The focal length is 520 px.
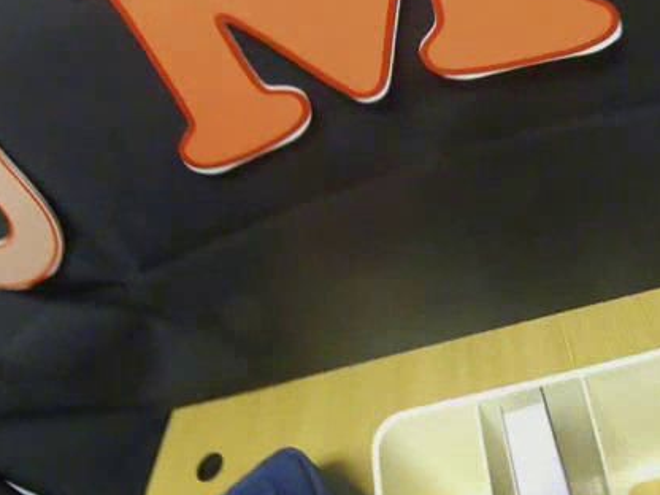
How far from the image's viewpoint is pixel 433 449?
1.188ft

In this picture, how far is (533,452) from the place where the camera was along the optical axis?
237mm

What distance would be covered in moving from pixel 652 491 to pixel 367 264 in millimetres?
367

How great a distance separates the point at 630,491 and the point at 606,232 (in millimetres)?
288

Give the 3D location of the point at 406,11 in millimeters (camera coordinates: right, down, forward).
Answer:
(39, -189, 321)

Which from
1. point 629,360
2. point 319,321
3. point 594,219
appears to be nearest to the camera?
point 629,360

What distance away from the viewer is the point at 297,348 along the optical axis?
617mm

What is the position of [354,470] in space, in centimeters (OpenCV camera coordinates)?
(1.8, 29.2, 54.6)

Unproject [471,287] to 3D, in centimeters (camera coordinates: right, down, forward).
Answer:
(15.1, 4.8, 52.7)

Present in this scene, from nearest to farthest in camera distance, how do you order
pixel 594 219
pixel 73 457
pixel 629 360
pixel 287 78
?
pixel 629 360 → pixel 287 78 → pixel 594 219 → pixel 73 457

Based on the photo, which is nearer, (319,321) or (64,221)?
(64,221)

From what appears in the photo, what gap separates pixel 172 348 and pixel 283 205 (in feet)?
0.942

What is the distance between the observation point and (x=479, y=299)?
0.544 m

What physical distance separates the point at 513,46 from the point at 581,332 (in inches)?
15.77

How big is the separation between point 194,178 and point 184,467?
1.711 feet

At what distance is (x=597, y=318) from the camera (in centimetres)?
55.3

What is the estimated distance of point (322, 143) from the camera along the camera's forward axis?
401 mm

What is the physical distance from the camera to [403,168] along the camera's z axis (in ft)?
1.361

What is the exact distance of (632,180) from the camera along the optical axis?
0.399 m

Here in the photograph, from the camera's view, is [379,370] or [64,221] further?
[379,370]

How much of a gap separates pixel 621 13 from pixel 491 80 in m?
0.118

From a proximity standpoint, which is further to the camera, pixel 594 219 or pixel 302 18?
pixel 594 219

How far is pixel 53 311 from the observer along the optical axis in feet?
1.830
